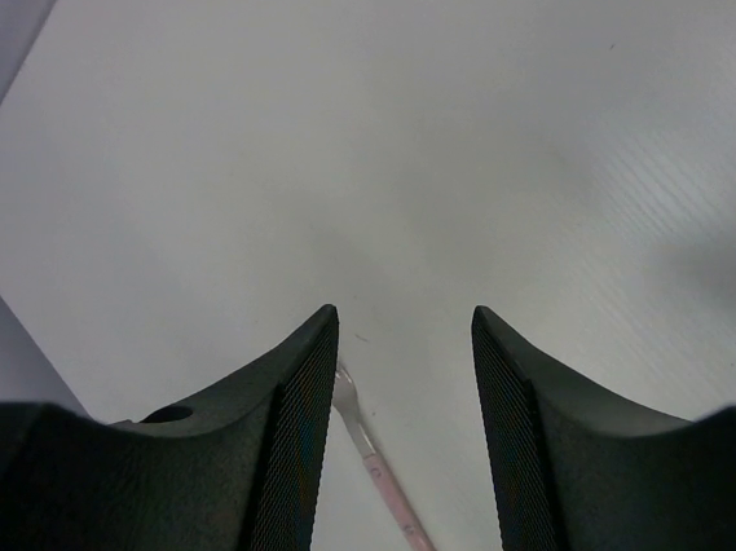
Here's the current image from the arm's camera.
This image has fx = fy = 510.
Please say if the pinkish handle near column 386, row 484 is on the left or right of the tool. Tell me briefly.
Should be left.

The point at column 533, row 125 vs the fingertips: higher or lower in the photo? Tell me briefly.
The point at column 533, row 125 is higher in the photo.

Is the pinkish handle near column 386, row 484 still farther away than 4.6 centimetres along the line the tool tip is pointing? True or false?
false

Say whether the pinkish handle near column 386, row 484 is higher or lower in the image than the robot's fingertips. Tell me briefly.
In the image, the pinkish handle near column 386, row 484 appears lower than the robot's fingertips.

